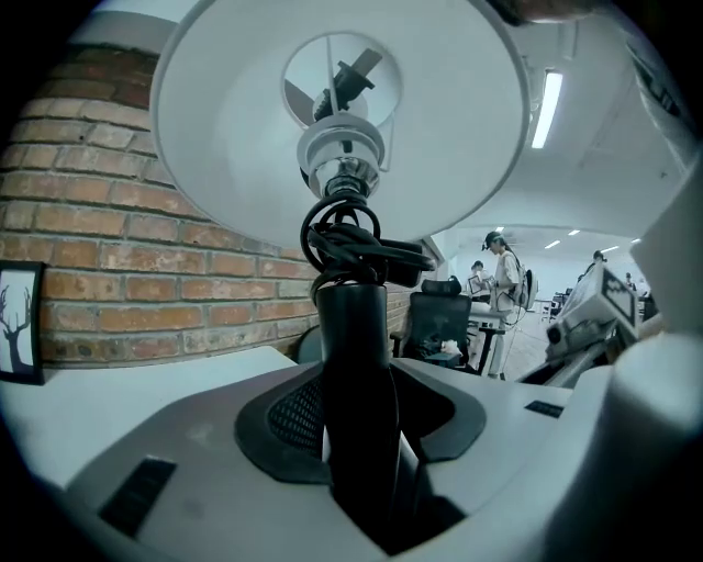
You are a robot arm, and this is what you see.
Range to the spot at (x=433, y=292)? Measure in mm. approximately 1344 mm
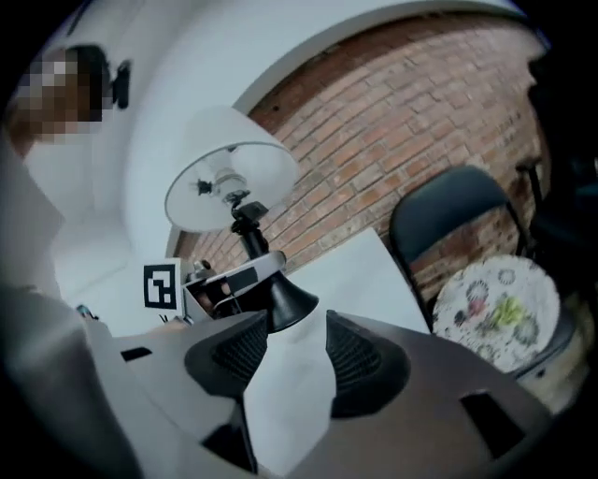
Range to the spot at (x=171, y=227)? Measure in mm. approximately 742 mm
